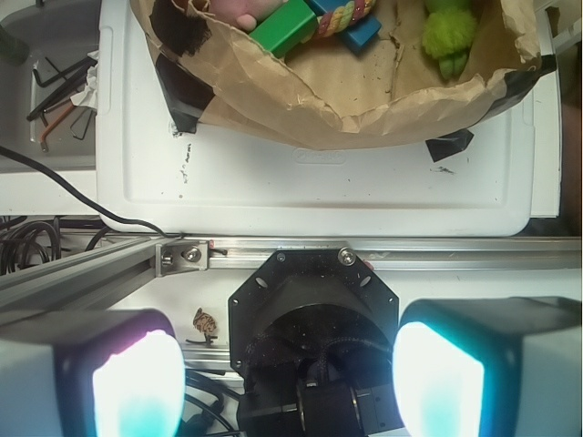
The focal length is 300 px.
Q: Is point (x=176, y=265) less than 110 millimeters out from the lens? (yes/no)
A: No.
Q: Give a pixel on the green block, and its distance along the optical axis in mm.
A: (x=284, y=25), 240 millimeters
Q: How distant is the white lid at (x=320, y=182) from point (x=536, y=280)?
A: Approx. 229 millimeters.
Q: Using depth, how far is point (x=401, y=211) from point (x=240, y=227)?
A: Approx. 147 millimeters.
